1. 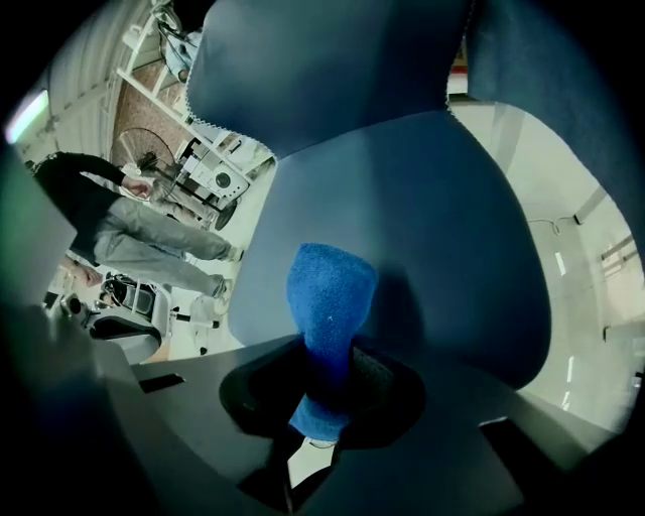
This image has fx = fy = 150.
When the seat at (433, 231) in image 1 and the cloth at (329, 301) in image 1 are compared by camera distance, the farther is the seat.
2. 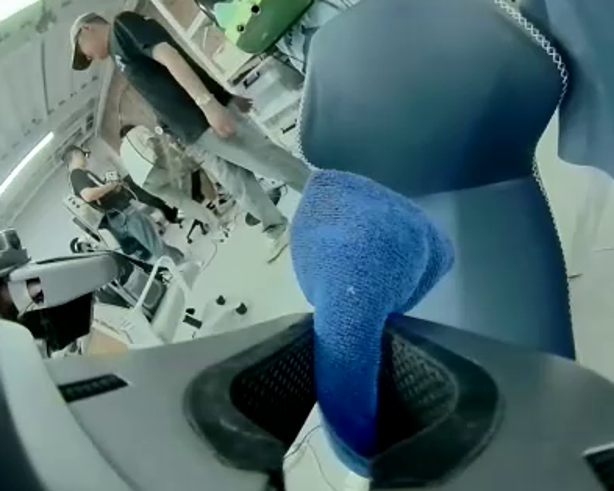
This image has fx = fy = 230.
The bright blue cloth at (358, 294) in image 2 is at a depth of 8.7 centimeters.
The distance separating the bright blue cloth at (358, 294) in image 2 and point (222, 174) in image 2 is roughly 126.0 centimeters.
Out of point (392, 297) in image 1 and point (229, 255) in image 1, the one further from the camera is point (229, 255) in image 1.
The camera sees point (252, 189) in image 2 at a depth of 130.5 centimeters.
